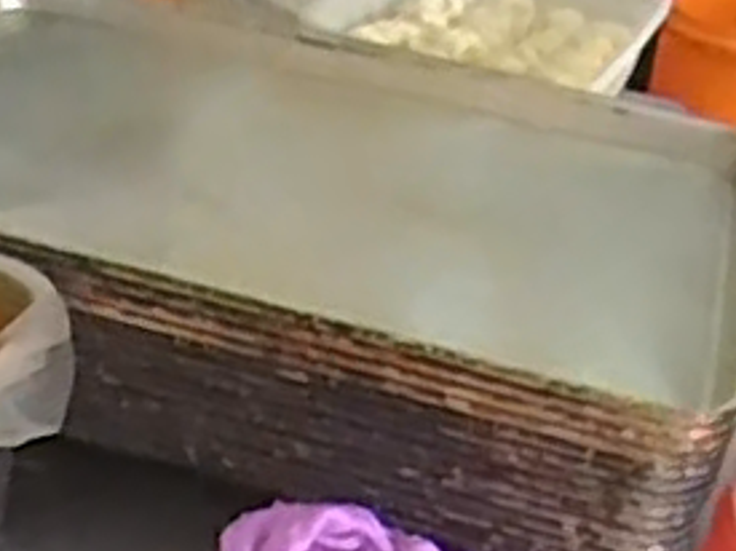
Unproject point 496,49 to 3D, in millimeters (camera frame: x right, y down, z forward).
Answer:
(118, -209, 1459)

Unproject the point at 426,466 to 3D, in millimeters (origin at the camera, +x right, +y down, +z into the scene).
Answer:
(33, 107, 852)

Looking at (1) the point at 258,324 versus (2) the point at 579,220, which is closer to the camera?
(1) the point at 258,324

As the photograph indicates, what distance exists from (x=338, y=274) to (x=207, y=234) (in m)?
0.09

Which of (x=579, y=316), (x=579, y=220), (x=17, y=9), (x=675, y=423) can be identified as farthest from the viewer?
(x=17, y=9)

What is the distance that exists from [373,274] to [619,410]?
0.770ft

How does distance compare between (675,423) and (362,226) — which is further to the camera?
(362,226)

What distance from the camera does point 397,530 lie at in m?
0.86

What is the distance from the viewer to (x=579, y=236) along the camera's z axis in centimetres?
102.9

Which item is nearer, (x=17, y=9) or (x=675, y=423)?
(x=675, y=423)

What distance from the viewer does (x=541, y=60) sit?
144.8 cm

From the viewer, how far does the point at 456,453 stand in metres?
0.84

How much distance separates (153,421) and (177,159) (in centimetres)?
22.8

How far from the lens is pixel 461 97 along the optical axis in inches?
45.08

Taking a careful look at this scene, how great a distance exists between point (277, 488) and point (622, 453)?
0.650 ft

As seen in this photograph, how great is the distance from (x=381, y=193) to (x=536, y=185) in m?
0.11

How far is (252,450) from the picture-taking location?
871 millimetres

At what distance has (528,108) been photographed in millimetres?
1139

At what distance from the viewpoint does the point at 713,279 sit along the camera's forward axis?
96.2 centimetres

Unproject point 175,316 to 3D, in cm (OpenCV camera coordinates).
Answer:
(-10.7, 2.3, 84.2)

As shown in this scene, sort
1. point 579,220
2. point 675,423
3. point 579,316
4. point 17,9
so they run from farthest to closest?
point 17,9 → point 579,220 → point 579,316 → point 675,423

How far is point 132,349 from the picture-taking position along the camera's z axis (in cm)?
86.5

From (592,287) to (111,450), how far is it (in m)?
0.32
